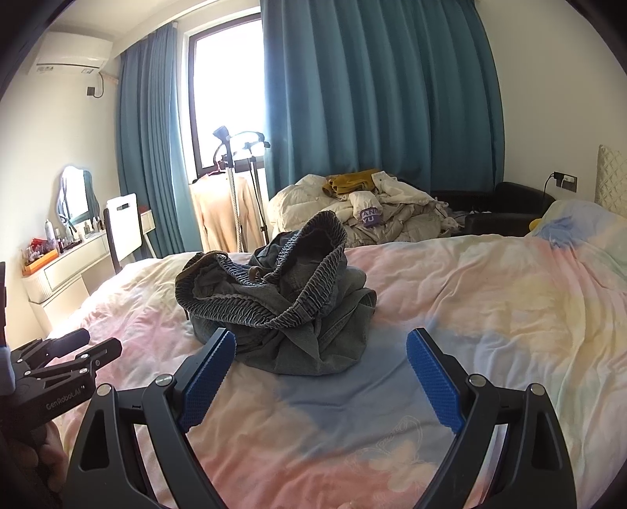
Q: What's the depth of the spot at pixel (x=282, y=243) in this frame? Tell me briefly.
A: Approximately 382 mm.
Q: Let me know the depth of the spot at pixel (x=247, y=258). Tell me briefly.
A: Its depth is about 611 mm.
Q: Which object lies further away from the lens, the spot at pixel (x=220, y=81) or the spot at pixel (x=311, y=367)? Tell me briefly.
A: The spot at pixel (x=220, y=81) is deeper.
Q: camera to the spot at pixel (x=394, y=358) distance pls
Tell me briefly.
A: It's about 313 mm away.
